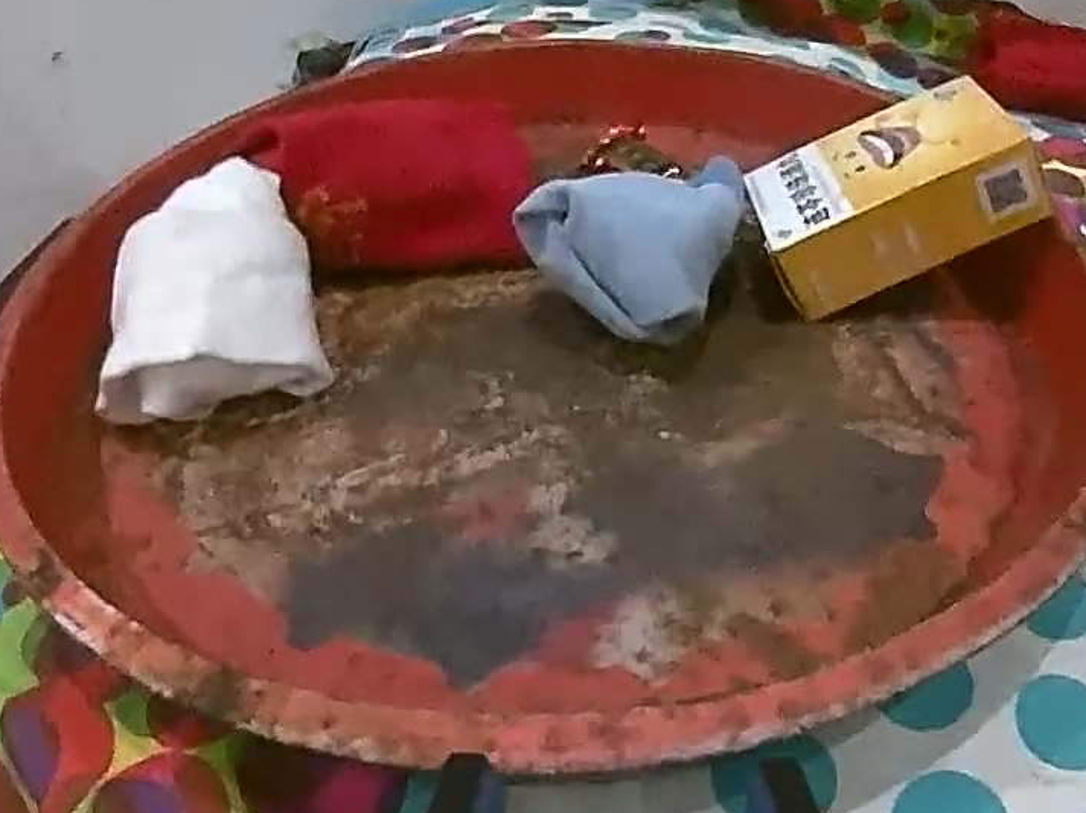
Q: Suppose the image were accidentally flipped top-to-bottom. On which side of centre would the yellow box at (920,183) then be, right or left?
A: Right.
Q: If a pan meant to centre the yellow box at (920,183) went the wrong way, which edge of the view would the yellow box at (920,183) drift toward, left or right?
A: Right.
